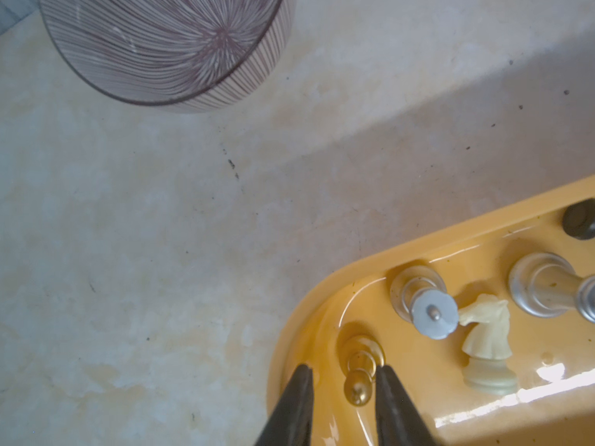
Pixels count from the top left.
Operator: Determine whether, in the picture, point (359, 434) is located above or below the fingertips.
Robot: below
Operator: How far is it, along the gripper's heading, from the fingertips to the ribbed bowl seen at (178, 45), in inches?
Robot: 4.4
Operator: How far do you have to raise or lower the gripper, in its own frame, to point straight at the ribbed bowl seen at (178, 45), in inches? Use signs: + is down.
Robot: -4.2
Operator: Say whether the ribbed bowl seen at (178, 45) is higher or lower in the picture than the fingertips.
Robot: higher
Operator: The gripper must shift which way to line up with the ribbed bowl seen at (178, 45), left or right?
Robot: left
